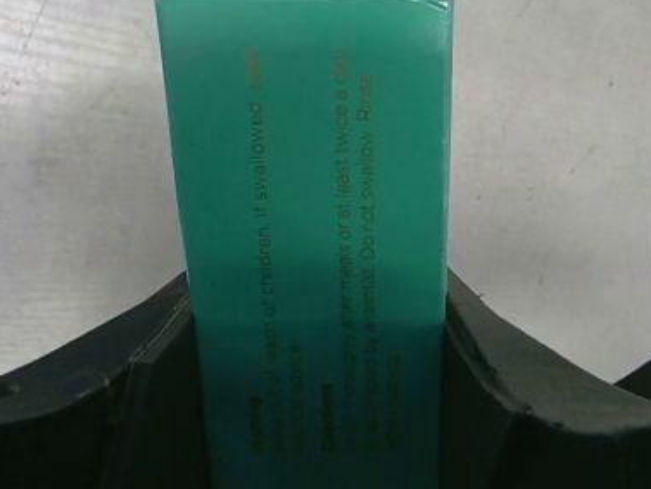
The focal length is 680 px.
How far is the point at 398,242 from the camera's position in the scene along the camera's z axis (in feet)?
0.34

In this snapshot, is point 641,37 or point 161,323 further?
point 641,37

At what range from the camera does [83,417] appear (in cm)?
6.9

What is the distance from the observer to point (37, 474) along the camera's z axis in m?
0.06

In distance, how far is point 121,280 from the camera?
0.982 feet

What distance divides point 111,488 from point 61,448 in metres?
0.01

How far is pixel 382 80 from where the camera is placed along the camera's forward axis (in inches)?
3.72

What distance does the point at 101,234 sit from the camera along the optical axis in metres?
0.29

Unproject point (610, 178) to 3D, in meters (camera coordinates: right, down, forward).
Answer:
(0.178, -0.041, 0.414)

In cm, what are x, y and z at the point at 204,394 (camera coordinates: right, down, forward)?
(-2.0, 2.5, 11.6)

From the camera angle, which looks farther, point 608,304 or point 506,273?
point 608,304

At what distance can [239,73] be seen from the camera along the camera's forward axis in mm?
95

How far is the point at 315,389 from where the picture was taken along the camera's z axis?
0.11 m

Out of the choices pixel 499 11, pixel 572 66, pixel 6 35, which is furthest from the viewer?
pixel 572 66

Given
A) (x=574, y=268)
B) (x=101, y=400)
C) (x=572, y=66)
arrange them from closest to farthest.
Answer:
1. (x=101, y=400)
2. (x=572, y=66)
3. (x=574, y=268)

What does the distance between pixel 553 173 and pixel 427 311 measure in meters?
0.31

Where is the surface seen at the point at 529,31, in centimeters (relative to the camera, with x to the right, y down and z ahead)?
(11.4, -11.9, 36.8)

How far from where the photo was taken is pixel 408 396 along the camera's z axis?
0.11 metres

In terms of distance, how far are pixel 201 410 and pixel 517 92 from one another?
0.31 metres

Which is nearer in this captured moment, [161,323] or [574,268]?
[161,323]

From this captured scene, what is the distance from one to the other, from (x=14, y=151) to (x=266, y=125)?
0.687ft

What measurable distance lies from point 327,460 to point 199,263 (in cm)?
4.0

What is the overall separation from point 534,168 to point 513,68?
0.195ft
